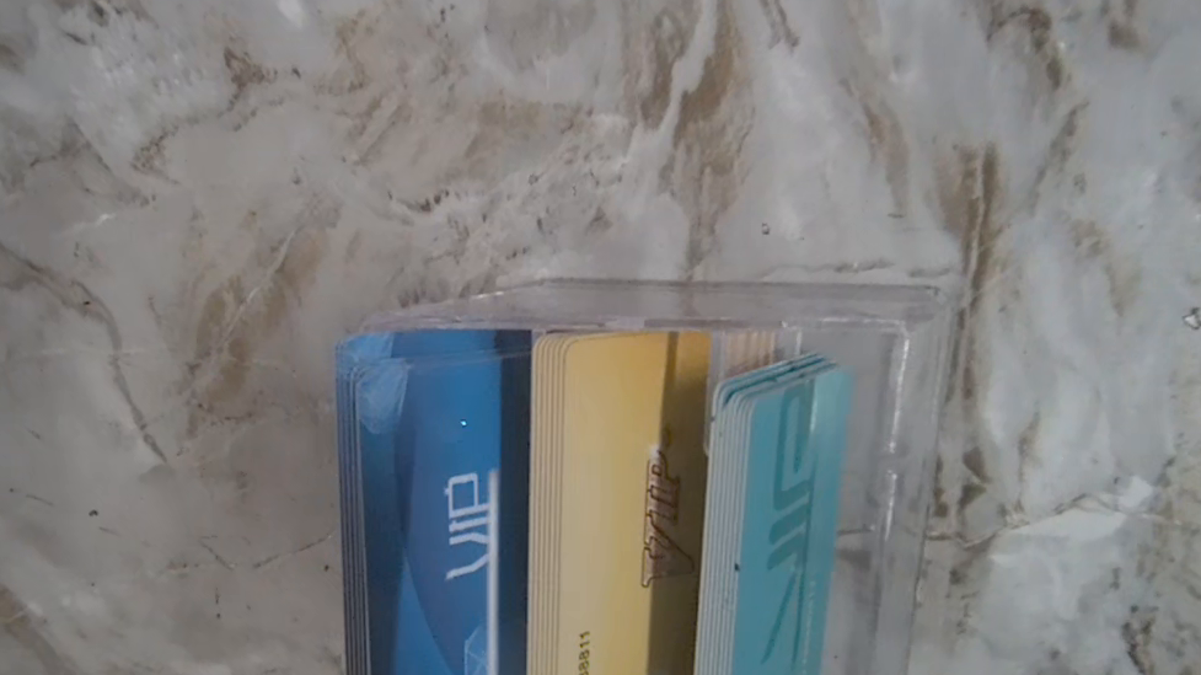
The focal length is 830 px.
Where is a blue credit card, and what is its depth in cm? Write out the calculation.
Position in the image: (432, 422)
Edge pixels: (348, 561), (526, 561)
Apparent size = 526 - 348 = 178 px
Actual size ≈ 3.6 cm
Distance = focal length * actual size / apparent size = 830 * 3.6 / 178 = 16.8 cm
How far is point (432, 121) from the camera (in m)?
0.209
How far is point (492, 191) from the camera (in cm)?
20.9
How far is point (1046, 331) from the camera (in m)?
0.183
